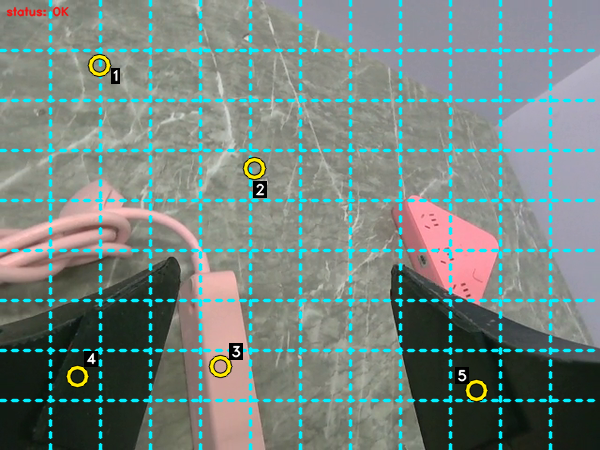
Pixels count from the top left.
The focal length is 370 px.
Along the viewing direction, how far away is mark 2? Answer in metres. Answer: 0.344 m or so.
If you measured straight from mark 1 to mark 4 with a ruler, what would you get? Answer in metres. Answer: Straight line: 0.295 m.
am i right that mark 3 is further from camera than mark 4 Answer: Yes
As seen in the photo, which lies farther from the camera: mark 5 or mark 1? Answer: My answer is mark 1.
